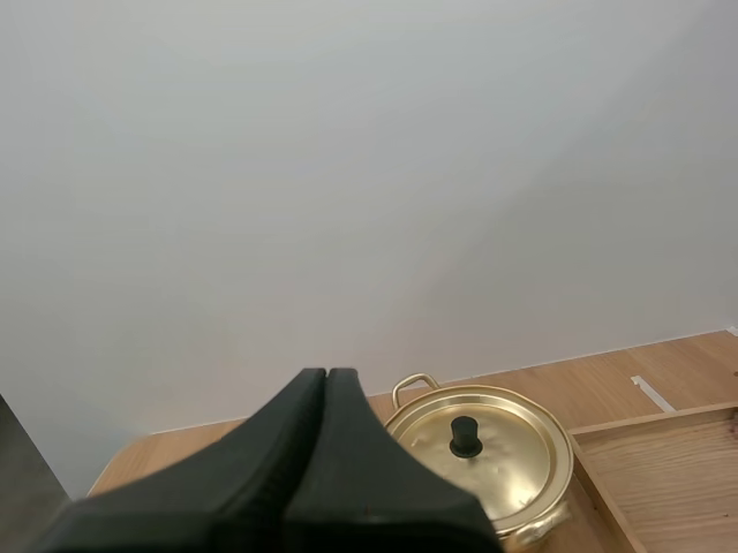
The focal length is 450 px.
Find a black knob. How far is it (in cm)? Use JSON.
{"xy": [465, 444], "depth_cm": 37.1}
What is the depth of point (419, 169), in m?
0.490
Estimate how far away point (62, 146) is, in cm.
45.7
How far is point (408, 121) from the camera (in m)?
0.469
